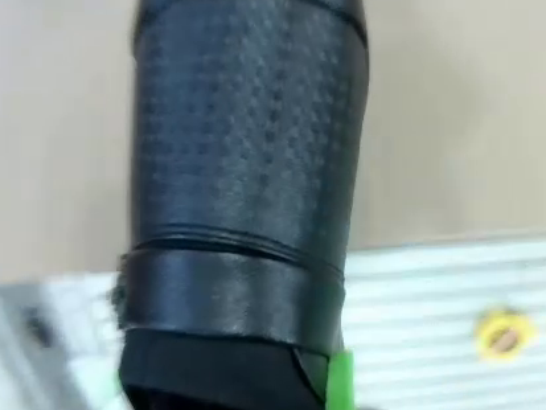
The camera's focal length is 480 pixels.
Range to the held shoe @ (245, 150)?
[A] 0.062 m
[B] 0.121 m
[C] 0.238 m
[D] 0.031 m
[B] 0.121 m
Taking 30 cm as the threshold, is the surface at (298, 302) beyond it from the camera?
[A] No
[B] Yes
[A] No
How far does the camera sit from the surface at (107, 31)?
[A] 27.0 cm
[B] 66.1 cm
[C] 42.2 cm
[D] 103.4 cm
[A] 27.0 cm
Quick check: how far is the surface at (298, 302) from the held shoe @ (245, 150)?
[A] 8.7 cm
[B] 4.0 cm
[B] 4.0 cm
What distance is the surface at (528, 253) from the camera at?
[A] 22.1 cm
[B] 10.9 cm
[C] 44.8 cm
[C] 44.8 cm
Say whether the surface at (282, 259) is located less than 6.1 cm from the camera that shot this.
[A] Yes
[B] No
[B] No
